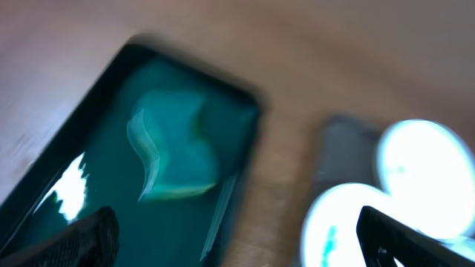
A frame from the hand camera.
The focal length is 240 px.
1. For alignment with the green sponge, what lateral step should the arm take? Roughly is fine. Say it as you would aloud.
Seven centimetres left.
